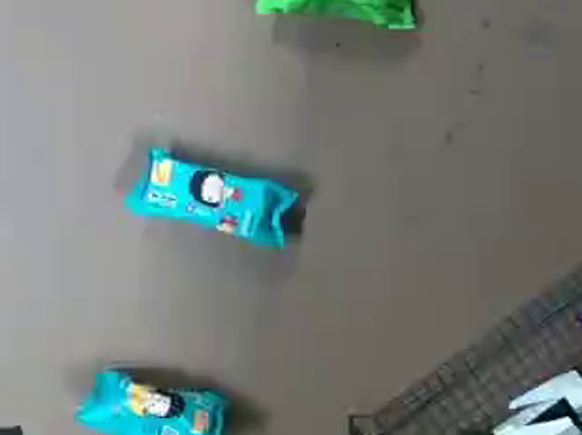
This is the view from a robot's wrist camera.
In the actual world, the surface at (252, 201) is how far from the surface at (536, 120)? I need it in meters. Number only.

0.239

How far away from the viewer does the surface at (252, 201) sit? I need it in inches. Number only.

22.5

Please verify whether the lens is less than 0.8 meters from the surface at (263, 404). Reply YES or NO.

YES

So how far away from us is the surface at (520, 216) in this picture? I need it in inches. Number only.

23.6

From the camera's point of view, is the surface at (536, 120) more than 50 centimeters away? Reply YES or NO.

YES

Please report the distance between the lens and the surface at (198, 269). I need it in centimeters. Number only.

62.0

